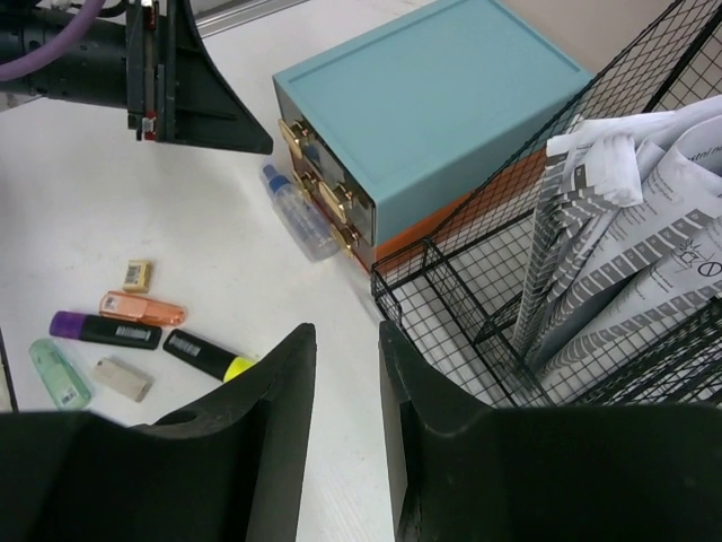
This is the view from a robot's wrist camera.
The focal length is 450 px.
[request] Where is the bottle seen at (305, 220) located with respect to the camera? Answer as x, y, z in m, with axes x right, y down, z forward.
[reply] (-0.061, -0.056, 0.467)
